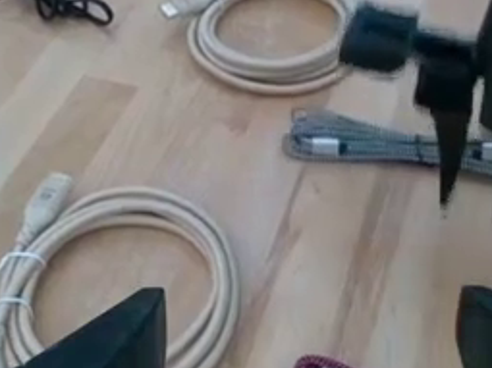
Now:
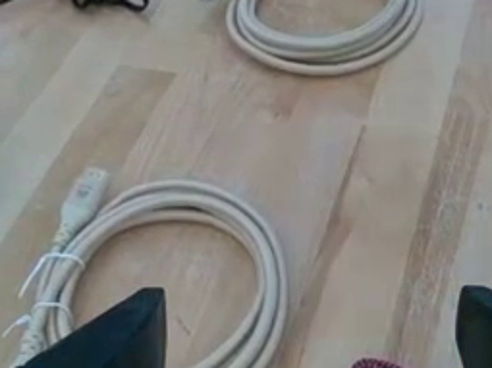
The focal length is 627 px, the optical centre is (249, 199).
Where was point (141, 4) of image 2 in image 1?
[106, 19]
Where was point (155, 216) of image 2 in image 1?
[115, 220]
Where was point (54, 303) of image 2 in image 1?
[16, 299]
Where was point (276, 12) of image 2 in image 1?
[235, 33]
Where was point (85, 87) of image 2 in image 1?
[49, 95]
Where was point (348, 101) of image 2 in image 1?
[299, 118]
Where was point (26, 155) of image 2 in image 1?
out of view
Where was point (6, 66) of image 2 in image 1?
out of view
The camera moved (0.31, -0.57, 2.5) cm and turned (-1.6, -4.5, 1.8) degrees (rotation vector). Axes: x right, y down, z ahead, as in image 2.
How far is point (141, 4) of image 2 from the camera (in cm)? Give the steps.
Same point in image 1: (106, 19)
Lens distortion: small
Without the rotation = (106, 19) rotated by (1.6, 4.5, -1.8) degrees = (150, 7)
Shift in x = 150 - 141 = 9 px, too small to triangulate
Depth by eye ≈ 50.6 cm
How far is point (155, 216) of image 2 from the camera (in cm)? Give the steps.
Same point in image 1: (115, 220)
Lens distortion: small
Without the rotation = (115, 220) rotated by (1.6, 4.5, -1.8) degrees = (166, 206)
Shift in x = 166 - 155 = 11 px
Pixels from centre = 166 - 249 = -83 px
Depth = (focal length * move right - pixels from centre * move ahead) / shift = (627 * 0.31 - (-83) * 2.5) / 11 = (194.37 - (-207.5)) / 11 = 401.87 / 11 = 36.5 cm
